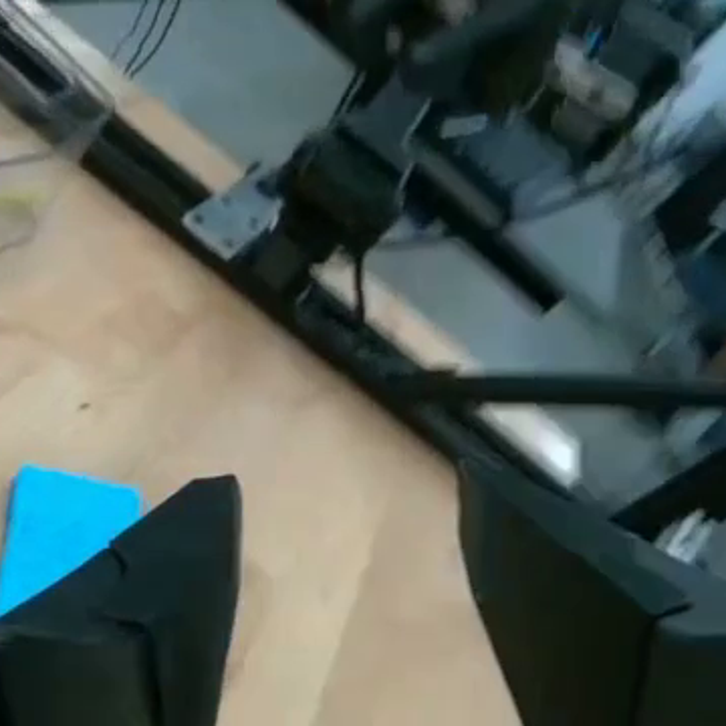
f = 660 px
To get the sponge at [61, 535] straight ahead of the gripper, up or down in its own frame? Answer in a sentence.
It's down.

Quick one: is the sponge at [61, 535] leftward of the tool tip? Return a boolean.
True

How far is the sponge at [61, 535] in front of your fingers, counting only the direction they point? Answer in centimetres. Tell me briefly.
Around 16.3cm forward.

